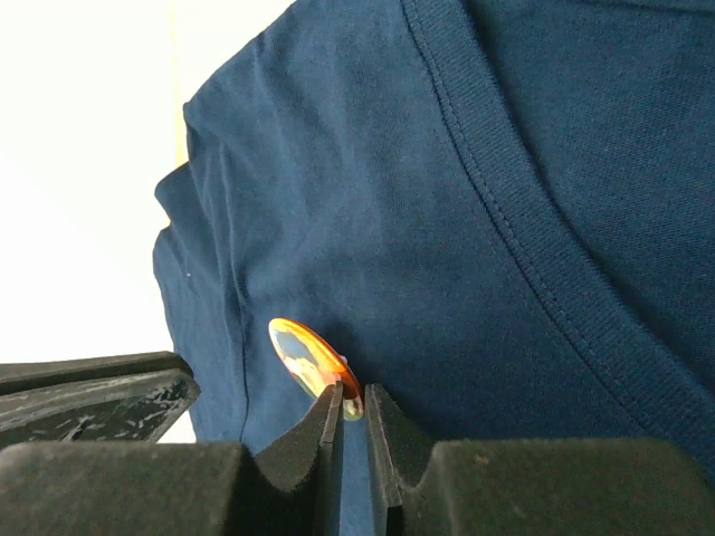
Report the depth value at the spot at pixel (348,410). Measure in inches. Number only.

5.8

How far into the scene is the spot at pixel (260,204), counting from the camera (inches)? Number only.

7.5

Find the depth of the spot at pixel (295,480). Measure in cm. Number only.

6.9

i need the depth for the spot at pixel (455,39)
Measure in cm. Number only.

9.8

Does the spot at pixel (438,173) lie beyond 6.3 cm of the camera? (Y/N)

Y

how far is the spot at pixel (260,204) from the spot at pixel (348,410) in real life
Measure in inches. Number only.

3.5

